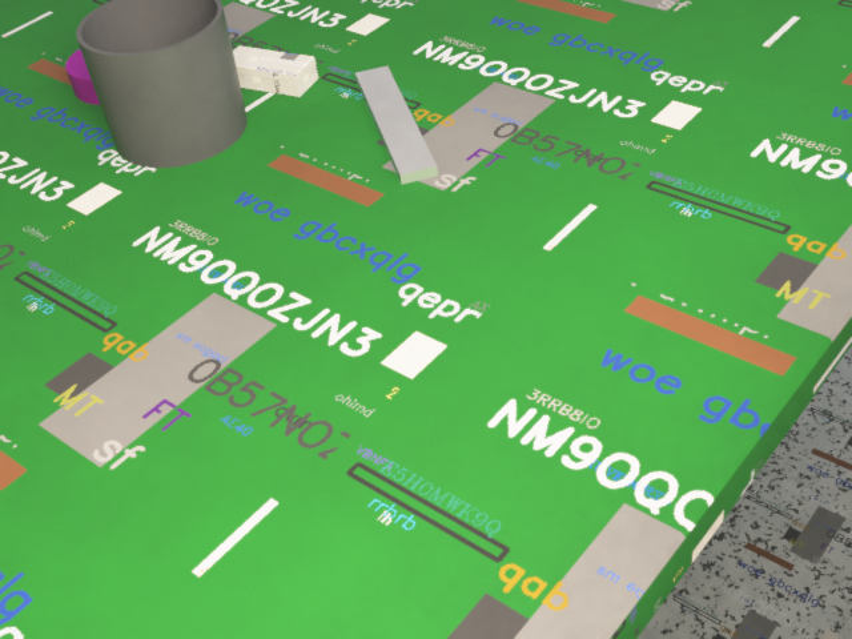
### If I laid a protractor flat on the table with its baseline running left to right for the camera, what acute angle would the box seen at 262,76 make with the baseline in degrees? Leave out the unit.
25

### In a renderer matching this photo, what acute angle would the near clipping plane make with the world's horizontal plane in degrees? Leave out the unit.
49

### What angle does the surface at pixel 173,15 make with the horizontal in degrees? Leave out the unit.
89

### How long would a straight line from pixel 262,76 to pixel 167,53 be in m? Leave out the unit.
0.106

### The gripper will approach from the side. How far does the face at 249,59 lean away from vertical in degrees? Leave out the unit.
90

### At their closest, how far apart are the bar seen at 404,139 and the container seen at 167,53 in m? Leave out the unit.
0.076

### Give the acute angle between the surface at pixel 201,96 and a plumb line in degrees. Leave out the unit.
1

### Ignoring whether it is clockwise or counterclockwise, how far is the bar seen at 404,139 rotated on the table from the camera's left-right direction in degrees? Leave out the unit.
76

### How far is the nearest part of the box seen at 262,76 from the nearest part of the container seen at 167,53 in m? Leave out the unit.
0.014

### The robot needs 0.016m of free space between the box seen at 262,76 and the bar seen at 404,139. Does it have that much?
yes

